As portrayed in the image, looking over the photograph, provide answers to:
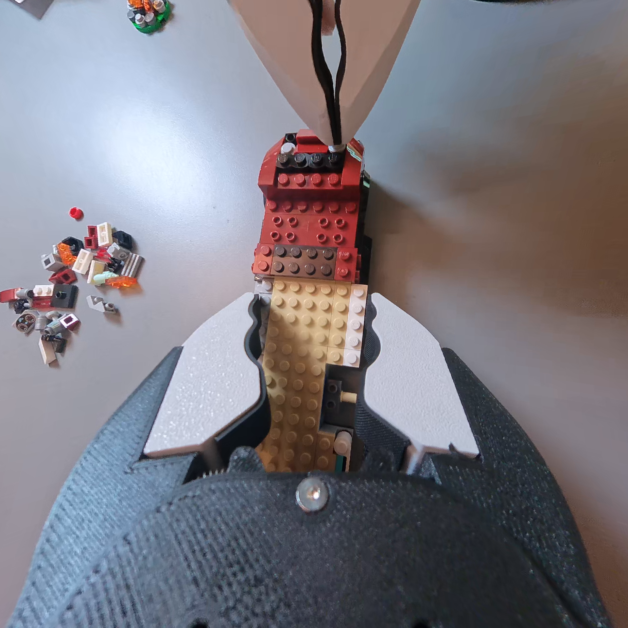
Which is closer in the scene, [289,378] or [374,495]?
[374,495]

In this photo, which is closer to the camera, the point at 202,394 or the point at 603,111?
the point at 202,394

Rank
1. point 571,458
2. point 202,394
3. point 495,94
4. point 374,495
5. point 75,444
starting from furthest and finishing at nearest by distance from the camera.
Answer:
point 75,444
point 495,94
point 571,458
point 202,394
point 374,495

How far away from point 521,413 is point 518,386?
0.013m

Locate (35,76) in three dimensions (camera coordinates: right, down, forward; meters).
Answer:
(-0.235, -0.200, 0.222)

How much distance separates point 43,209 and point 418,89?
0.278 meters

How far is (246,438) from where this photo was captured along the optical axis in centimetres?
7.1

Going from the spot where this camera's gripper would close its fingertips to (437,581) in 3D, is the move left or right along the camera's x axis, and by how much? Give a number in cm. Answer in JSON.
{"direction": "right", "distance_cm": 1.9}

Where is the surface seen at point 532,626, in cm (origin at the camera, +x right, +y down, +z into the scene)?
(3.0, 4.3, 3.6)

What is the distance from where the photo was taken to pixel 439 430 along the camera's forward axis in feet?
0.215

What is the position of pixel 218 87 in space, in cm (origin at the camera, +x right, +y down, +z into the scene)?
(-6.7, -15.9, 18.6)

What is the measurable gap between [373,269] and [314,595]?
13.3 cm

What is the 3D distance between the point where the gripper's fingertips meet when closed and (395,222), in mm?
64

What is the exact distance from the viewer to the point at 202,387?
2.99 inches

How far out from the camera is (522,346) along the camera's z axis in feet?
0.427

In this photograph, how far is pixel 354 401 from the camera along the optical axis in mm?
131

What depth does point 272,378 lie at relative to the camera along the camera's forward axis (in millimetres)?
130

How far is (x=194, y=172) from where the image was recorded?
0.592ft

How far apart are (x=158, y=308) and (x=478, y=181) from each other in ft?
0.672

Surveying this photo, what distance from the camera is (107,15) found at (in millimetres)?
216

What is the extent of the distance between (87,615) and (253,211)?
17.0cm

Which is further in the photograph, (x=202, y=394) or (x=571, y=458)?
(x=571, y=458)

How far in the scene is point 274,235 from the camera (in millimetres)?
134

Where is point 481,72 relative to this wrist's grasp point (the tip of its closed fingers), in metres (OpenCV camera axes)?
(0.097, -0.130, 0.007)

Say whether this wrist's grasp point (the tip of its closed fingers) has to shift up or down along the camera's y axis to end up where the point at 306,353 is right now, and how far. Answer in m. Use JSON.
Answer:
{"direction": "down", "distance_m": 0.028}

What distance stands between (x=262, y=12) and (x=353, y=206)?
0.232 ft

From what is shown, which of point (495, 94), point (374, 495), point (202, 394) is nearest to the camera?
point (374, 495)
